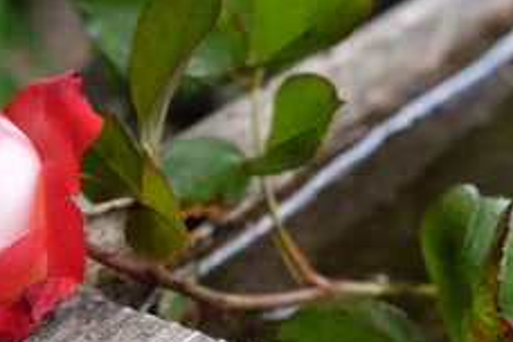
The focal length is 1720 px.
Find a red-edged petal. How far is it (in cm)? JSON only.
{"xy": [57, 124], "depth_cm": 42.3}
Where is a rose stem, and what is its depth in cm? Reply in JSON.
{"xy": [273, 205], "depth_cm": 49.8}
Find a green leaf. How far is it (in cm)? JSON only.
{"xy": [480, 293], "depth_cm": 40.8}
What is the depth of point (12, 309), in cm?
42.0
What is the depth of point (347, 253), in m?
0.558
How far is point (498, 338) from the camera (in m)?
0.402
